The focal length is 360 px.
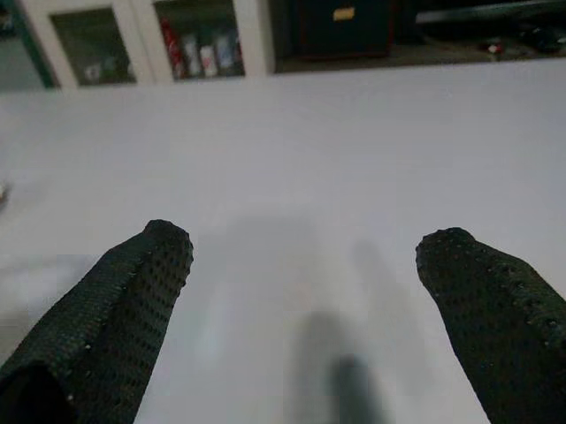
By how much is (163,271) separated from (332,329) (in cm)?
9.3

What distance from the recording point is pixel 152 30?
957 mm

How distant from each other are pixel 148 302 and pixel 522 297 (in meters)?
0.074

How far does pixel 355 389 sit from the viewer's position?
0.131 metres

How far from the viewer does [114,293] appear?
0.066 meters

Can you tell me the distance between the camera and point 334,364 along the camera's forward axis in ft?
0.458

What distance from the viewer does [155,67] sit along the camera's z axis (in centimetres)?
101.7

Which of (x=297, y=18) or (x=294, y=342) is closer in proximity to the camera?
(x=294, y=342)

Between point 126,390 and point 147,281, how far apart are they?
2.1 centimetres

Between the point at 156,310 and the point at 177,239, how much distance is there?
20 millimetres

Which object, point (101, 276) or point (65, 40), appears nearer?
point (101, 276)

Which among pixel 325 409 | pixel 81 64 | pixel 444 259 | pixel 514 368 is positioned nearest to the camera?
pixel 514 368

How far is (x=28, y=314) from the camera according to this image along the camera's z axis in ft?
0.591

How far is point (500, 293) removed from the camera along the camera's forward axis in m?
0.069

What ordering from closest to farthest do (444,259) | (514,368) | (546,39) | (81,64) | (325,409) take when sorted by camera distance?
(514,368)
(444,259)
(325,409)
(546,39)
(81,64)

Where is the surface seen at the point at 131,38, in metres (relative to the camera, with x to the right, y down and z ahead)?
(-0.424, -0.474, 0.985)

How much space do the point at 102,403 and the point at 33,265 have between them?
196 mm

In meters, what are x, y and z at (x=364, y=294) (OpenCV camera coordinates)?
(0.038, 0.041, 0.166)

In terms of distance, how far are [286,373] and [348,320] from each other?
36mm

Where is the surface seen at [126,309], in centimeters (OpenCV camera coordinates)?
(-3.0, 1.9, 6.7)

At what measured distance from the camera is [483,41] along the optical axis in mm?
877

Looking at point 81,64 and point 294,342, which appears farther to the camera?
point 81,64

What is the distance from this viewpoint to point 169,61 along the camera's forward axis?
100.2cm
